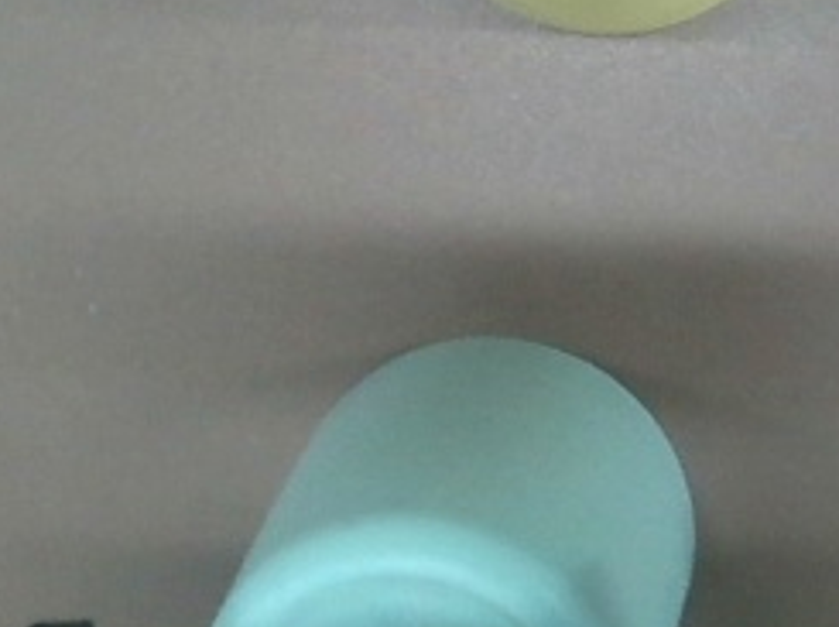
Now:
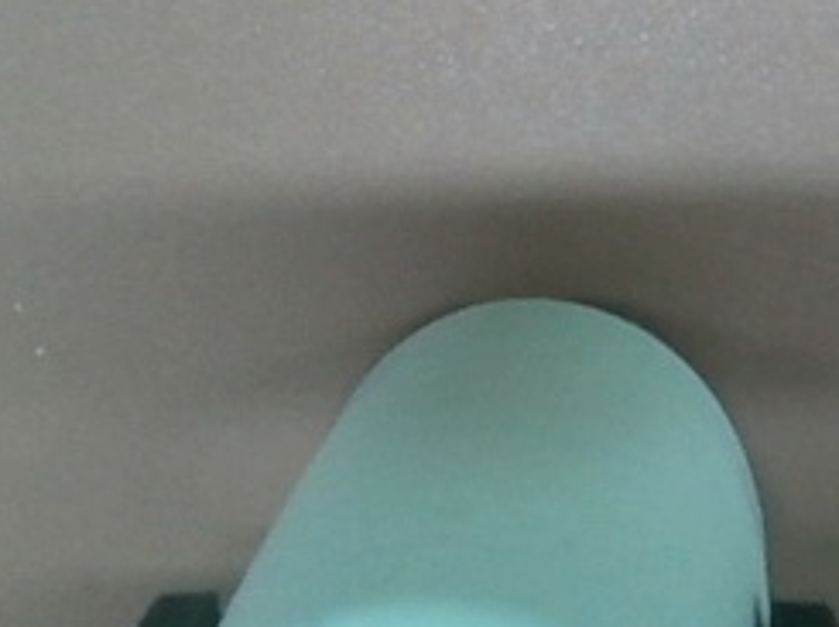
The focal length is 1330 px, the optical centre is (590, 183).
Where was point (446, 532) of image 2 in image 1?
[401, 461]
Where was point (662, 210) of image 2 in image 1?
[588, 246]
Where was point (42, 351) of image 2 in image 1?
[95, 309]
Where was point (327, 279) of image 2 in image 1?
[324, 274]
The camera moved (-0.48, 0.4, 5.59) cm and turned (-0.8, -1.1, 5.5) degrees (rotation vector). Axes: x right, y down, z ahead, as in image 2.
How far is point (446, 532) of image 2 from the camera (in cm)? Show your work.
Match in image 1: (401, 461)
Lens distortion: small
With the camera's turn undone = (401, 461) rotated by (0.8, 1.1, -5.5) degrees = (454, 457)
Disparity in y = 457 − 532 = -75 px
Pixels from centre = 457 − 183 = 274 px
Depth = (focal length × move down − pixels from centre × move ahead) / disparity = (1330 × 0.4 − 274 × 5.59) / (-75) = (532 − 1531.66) / (-75) = -999.66 / (-75) = 13.3 cm
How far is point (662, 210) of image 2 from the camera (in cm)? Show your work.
Match in image 1: (588, 246)
Lens distortion: small
With the camera's turn undone = (588, 246) rotated by (0.8, 1.1, -5.5) degrees = (619, 226)
Disparity in x = 619 − 662 = -43 px
Pixels from centre = 619 − 590 = 29 px
Depth = (focal length × move right − pixels from centre × move ahead) / disparity = (1330 × (-0.48) − 29 × 5.59) / (-43) = (-638.4 − 162.11) / (-43) = -800.51 / (-43) = 18.6 cm
